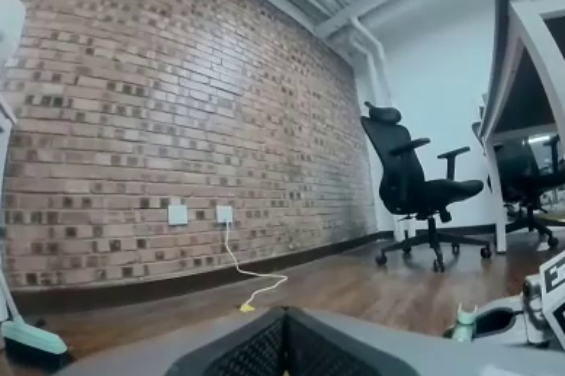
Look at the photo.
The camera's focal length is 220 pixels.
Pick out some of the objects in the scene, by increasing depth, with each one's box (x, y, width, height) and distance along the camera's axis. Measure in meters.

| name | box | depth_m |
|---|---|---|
| white wall outlet | [168, 205, 21, 20] | 0.983 |
| white wall outlet | [216, 206, 16, 18] | 1.154 |
| black office chair | [362, 102, 129, 169] | 1.174 |

